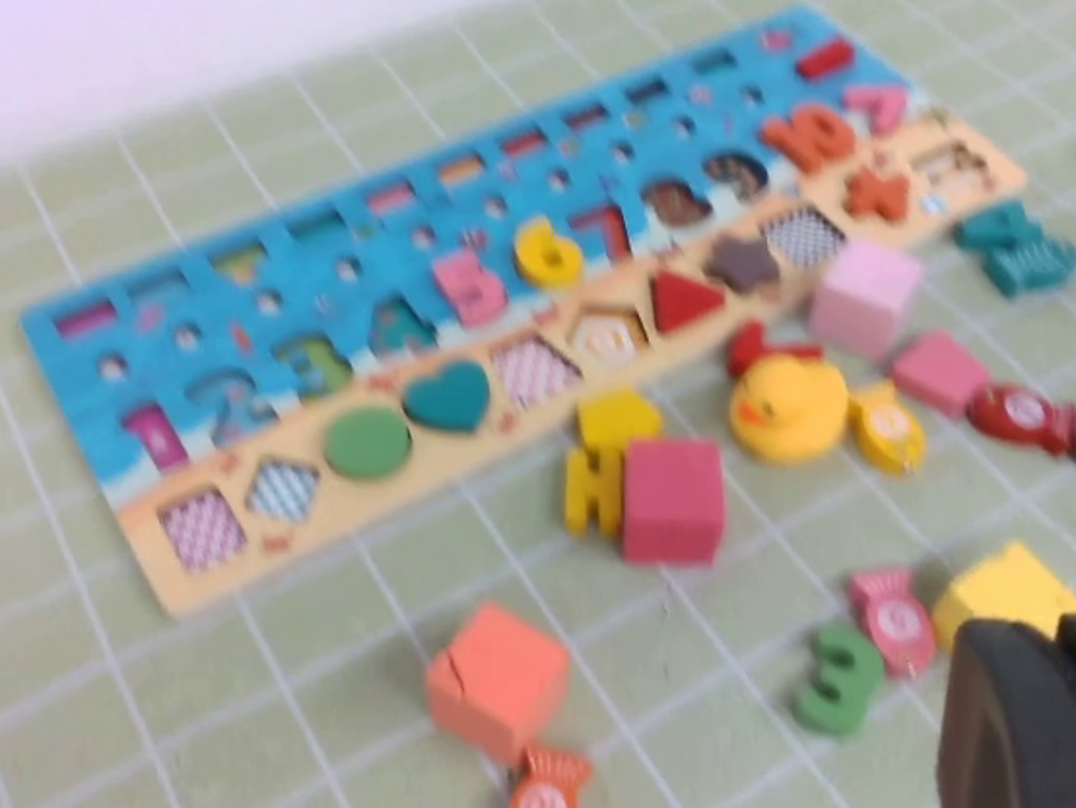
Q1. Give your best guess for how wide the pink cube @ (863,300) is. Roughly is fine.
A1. 4 centimetres

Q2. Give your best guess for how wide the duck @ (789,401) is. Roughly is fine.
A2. 5 centimetres

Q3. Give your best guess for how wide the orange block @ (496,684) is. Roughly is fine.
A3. 4 centimetres

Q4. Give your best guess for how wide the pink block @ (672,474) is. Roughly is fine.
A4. 4 centimetres

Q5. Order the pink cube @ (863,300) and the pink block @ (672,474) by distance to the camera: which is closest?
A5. the pink block

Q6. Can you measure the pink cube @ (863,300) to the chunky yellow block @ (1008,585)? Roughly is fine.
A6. 14 centimetres

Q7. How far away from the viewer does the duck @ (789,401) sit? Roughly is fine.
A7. 47 centimetres

